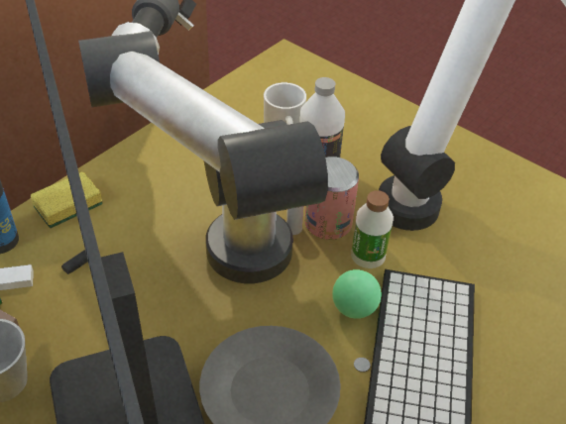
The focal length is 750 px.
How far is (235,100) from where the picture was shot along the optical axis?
1381mm

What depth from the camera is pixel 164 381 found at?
0.953 m

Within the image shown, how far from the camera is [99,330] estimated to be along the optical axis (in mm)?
1017

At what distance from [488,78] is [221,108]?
2117mm

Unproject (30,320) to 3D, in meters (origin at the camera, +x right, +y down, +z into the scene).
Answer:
(-0.346, 0.149, 1.025)

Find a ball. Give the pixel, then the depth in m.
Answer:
(356, 294), 0.999 m

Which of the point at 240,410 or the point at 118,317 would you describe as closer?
the point at 118,317

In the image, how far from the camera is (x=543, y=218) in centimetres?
119.4

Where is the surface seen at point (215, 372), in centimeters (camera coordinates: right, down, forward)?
(-8.6, 20.7, 96.0)

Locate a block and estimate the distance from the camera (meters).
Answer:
[11, 277], 1.056 meters

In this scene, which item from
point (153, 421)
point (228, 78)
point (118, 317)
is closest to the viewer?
point (118, 317)

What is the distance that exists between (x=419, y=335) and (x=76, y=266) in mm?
495

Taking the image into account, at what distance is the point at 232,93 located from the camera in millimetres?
1396

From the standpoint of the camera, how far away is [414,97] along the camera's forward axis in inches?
107.62

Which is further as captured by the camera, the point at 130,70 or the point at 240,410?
the point at 130,70

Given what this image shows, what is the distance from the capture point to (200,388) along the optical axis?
93.6 cm

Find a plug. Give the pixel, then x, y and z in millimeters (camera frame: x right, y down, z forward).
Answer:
(74, 263), at (-301, 74, 1082)

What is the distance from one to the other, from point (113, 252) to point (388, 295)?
16.10 inches

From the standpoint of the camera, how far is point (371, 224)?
1.048m

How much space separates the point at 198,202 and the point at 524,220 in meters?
0.518
